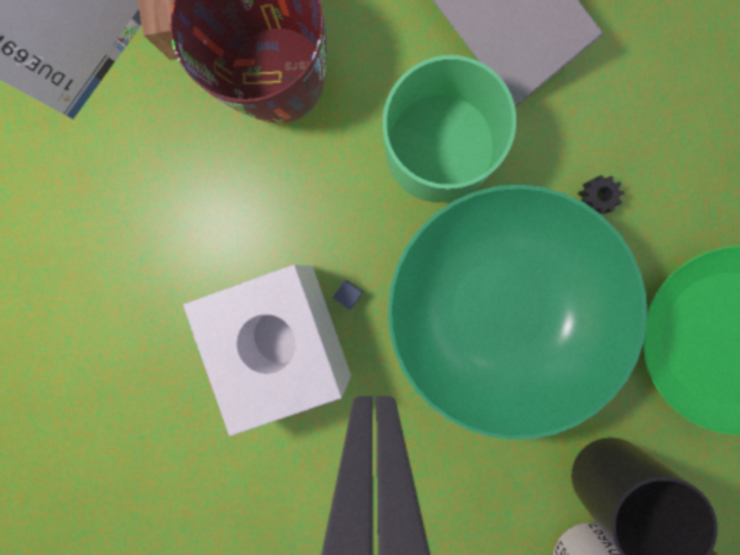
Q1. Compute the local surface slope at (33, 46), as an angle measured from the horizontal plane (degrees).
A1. 73

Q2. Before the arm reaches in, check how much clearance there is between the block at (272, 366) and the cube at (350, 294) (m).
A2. 0.010

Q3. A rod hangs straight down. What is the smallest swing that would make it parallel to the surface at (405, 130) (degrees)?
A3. 90

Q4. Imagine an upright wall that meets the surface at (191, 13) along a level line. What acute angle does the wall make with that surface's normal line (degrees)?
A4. 85

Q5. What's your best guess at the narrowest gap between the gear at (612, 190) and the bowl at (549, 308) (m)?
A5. 0.030

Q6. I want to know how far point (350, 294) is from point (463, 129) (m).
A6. 0.174

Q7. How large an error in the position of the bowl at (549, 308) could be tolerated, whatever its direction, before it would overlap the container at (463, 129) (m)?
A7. 0.004

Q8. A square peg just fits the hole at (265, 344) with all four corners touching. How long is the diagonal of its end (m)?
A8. 0.045

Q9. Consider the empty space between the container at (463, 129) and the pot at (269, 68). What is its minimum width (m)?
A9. 0.056

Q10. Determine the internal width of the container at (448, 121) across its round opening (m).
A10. 0.091

